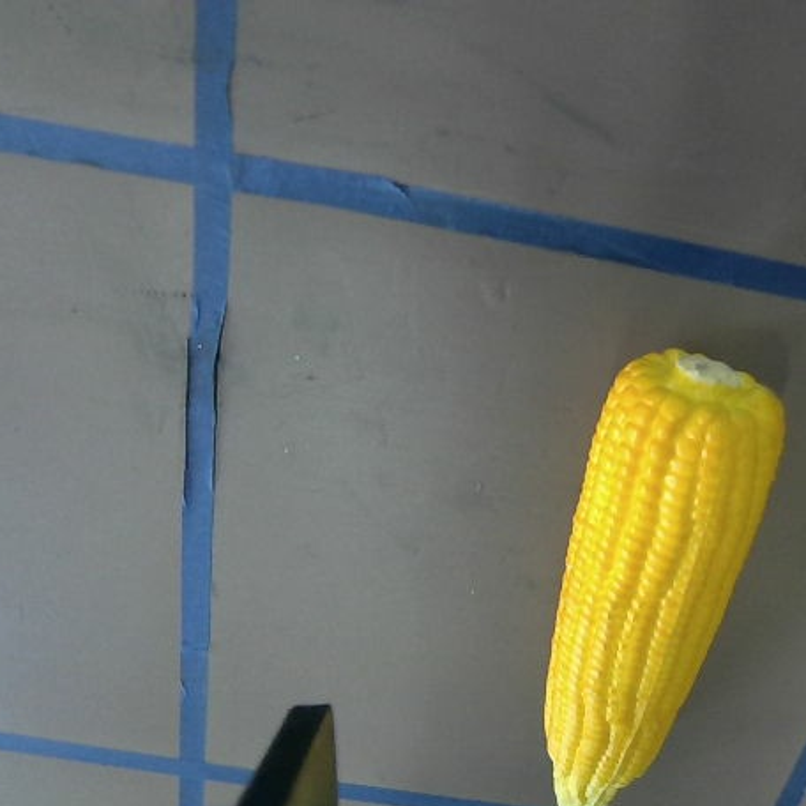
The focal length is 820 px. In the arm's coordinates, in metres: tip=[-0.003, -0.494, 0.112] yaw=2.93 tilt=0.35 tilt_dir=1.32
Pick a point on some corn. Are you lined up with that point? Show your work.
Corn: at (688, 442)
Where the gripper would land: (556, 451)
Gap right in the picture ≈ 0.032 m
Gap up in the picture ≈ 0.025 m
Picture right, in the arm's axes = (cos(yaw), sin(yaw)) = (cos(2.93), sin(2.93)) = (-0.978, 0.210)
Picture up, in the arm's axes = (-sin(yaw), cos(yaw)) = (-0.210, -0.978)
Move = gap right * picture right + gap up * picture up = 0.032 * (-0.978, 0.210) + 0.025 * (-0.210, -0.978) = (-0.037, -0.018) m
New position = tip + move = (-0.003, -0.494) + (-0.037, -0.018) = (-0.040, -0.512) m
Distance to move = sqrt((-0.037)^2 + (-0.018)^2) = 0.041 m
Lined up (within 0.02 m)? 0.041 >= 0.02, so no
